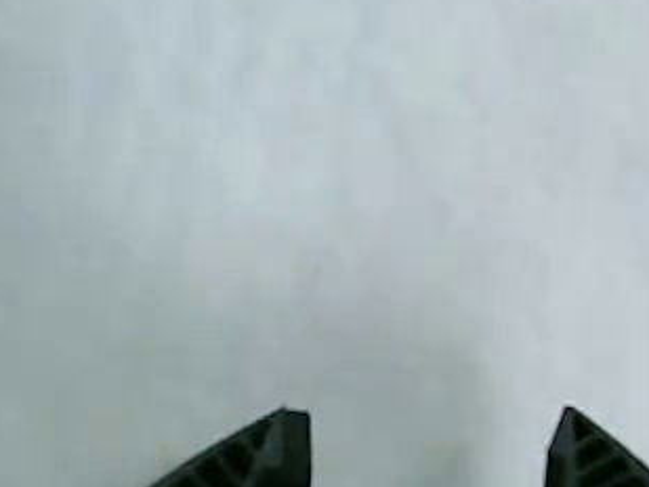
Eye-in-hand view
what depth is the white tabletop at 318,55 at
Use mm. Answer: 156
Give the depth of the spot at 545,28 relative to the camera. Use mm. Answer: 151
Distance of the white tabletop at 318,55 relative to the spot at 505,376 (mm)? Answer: 60
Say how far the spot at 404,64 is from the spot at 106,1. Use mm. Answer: 52
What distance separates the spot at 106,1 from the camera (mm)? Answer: 163
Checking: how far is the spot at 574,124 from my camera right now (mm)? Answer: 148
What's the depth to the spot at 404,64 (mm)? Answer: 154
